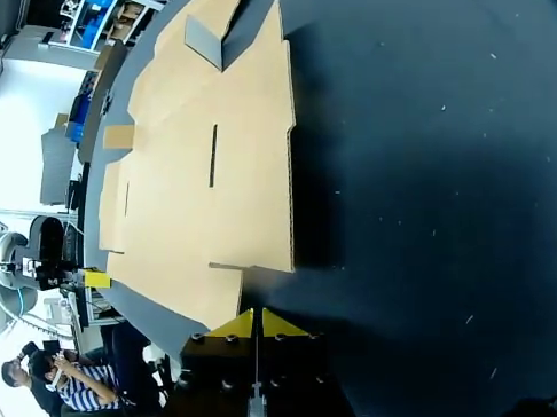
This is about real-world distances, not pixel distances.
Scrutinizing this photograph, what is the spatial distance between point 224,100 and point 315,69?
0.072m

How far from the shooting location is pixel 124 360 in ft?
3.257

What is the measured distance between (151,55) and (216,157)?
0.357 meters

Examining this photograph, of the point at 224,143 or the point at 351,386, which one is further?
the point at 224,143

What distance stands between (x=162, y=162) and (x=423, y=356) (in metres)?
0.234

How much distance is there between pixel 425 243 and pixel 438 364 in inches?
1.76

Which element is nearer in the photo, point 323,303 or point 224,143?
point 323,303

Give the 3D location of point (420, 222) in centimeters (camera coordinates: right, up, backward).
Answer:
(4.9, -0.4, -7.3)

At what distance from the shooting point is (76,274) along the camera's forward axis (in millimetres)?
243

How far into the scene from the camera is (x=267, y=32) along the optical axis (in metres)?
0.104

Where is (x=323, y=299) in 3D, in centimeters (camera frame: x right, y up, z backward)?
(1.9, -3.6, -9.1)

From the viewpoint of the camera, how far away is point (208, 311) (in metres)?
0.128

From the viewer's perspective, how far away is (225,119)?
148mm

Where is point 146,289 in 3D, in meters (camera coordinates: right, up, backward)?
(-0.127, -0.076, -0.197)

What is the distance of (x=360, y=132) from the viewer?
9.1 centimetres

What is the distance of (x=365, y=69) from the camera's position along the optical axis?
90mm

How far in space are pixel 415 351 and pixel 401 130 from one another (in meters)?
0.081

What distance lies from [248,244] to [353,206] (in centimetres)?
5.5

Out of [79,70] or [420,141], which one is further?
[79,70]

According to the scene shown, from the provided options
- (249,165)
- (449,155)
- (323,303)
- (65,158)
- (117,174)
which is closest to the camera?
(449,155)

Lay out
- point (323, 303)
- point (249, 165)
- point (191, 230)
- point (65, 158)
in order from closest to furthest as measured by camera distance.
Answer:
1. point (323, 303)
2. point (249, 165)
3. point (191, 230)
4. point (65, 158)

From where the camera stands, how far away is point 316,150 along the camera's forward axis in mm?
102

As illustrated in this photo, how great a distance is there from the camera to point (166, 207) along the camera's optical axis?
0.614ft
